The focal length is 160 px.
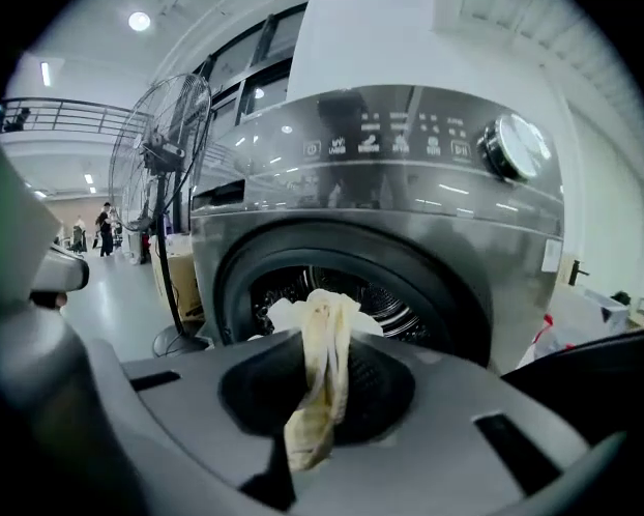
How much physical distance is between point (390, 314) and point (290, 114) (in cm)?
70.2

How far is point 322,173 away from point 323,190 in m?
0.016

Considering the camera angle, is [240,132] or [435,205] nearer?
[435,205]

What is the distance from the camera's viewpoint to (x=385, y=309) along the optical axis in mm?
621

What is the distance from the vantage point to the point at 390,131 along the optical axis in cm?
10.7

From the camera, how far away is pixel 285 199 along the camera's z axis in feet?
0.508

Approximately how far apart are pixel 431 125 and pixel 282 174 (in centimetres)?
15.2

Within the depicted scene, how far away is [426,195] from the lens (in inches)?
4.28

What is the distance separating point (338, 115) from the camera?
4.70 inches

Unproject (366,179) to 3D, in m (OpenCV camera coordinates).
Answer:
(0.038, -0.067, 0.123)

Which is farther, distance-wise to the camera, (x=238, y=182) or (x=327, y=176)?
(x=238, y=182)

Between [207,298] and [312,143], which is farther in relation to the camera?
[207,298]

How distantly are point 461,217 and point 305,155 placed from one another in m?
0.152

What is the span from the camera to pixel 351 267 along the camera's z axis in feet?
0.528

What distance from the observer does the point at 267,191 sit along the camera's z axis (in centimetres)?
16.2

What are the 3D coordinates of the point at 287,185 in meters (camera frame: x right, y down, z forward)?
(-0.036, -0.075, 0.151)

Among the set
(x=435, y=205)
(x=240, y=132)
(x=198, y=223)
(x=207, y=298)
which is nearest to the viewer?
(x=435, y=205)

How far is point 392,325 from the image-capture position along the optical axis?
23.81 inches

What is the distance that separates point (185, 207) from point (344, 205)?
3.155 metres

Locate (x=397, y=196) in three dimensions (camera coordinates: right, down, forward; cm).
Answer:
(6.2, -5.1, 11.7)

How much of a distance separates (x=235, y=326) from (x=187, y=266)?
3.121 ft

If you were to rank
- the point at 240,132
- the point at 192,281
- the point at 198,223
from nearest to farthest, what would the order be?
the point at 240,132 < the point at 198,223 < the point at 192,281

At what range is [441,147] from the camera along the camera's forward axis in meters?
0.096
